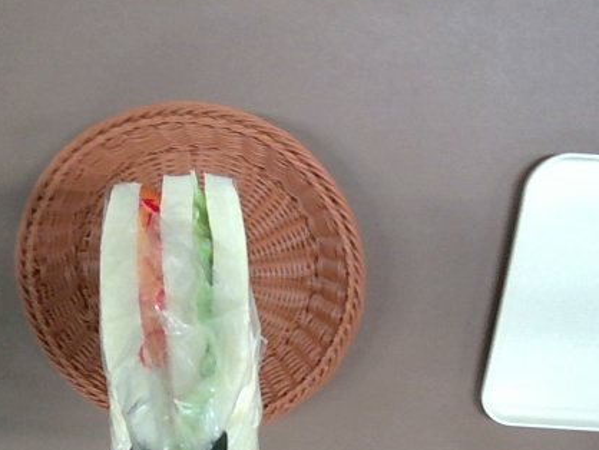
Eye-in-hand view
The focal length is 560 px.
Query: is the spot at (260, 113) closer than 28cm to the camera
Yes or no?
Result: no
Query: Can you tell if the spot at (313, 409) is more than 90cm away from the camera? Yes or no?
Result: no
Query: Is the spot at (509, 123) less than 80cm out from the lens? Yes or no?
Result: yes
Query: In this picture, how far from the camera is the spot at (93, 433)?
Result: 54.8cm
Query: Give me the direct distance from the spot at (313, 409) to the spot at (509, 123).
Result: 32.1cm
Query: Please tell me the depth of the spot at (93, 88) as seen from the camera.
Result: 47.2cm
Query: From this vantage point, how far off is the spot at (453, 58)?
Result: 48.4cm
